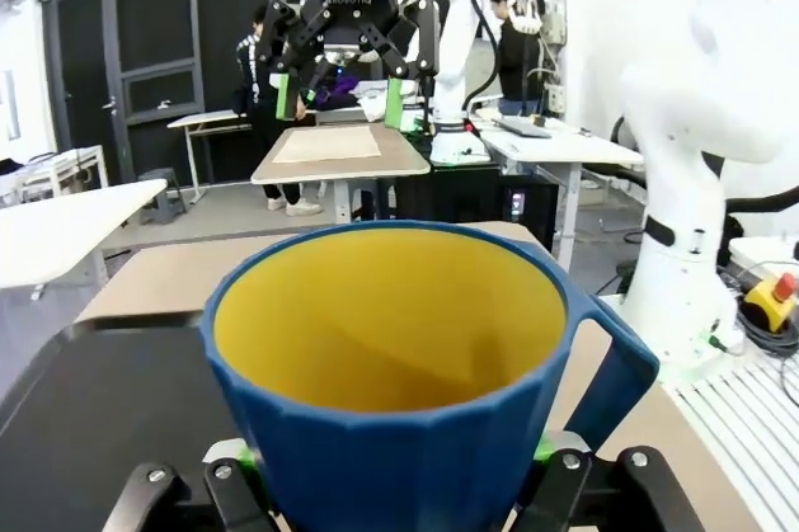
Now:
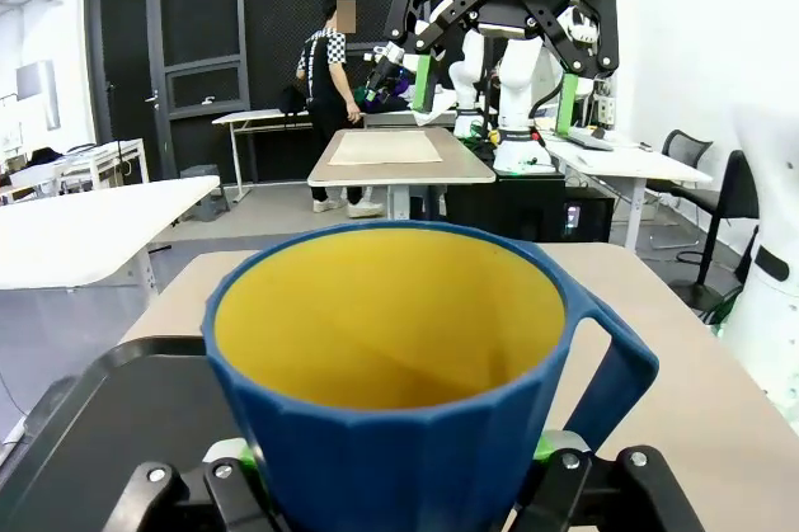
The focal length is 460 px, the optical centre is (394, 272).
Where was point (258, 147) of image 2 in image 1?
[213, 149]
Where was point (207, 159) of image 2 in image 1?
[164, 162]
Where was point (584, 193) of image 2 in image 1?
[528, 180]
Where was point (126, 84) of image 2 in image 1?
[84, 92]
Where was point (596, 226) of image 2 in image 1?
[542, 212]
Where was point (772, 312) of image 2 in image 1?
[664, 277]
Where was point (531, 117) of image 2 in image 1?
[464, 109]
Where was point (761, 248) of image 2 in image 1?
[649, 217]
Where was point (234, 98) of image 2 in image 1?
[189, 101]
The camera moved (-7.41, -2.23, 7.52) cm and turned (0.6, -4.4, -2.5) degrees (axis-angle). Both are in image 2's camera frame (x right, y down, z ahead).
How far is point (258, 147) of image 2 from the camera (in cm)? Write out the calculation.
Same point in image 1: (213, 149)
Lens distortion: too large to triangulate
Estimated depth ≈ 424.4 cm
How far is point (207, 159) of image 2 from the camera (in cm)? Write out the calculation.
Same point in image 1: (164, 162)
Lens distortion: too large to triangulate
Estimated depth ≈ 446.0 cm
